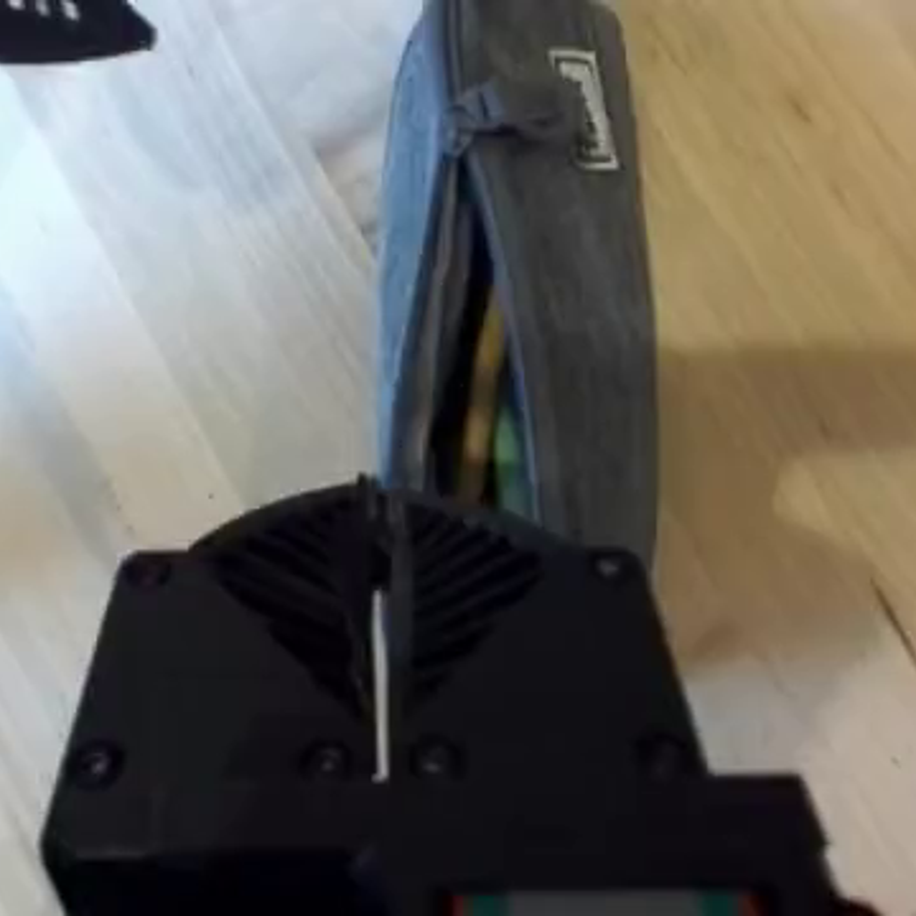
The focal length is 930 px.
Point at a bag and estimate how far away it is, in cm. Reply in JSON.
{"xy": [568, 281], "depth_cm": 25.1}
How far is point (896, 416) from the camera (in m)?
0.307
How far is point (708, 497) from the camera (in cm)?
32.0
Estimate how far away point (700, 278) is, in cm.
31.8
